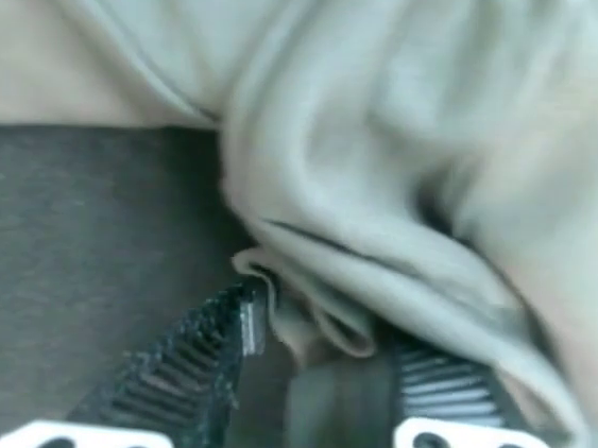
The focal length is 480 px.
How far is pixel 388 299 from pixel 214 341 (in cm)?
4.8

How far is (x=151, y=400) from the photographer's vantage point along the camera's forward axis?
0.11 m

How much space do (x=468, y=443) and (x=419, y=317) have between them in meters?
0.03

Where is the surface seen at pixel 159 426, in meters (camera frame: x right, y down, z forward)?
(-0.030, 0.043, 0.103)

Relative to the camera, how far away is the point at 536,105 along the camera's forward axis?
12.3 cm

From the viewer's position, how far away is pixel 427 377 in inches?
4.46

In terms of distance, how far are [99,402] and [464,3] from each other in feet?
0.43

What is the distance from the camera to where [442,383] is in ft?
0.37

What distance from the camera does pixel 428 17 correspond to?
4.91 inches

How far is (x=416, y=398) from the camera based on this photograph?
107 mm

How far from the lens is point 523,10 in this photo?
12.2 centimetres

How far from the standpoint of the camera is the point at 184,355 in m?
0.12

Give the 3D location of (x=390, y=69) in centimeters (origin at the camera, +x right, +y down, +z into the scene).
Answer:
(2.4, -4.1, 12.6)

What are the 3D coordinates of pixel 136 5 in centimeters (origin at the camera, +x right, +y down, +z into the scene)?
(-4.7, -6.3, 13.8)

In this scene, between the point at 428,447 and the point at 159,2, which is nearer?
the point at 428,447

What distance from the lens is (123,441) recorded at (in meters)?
0.09

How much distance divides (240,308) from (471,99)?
87 mm

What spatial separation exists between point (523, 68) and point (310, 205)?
0.06 meters
